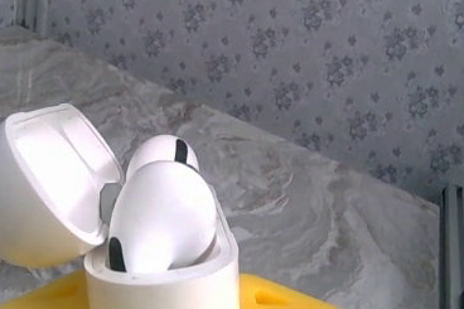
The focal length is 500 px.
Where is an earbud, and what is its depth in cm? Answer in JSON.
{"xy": [162, 231], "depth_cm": 6.4}
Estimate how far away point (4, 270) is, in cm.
41.8
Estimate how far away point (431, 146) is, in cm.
67.9
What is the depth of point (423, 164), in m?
0.693
